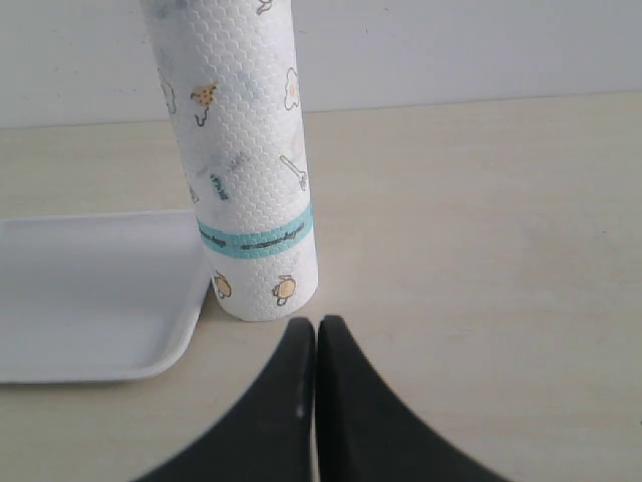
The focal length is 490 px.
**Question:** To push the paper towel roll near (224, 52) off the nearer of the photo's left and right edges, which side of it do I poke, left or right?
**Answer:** Right

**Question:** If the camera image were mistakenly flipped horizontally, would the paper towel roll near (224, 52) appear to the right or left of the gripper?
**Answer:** Right

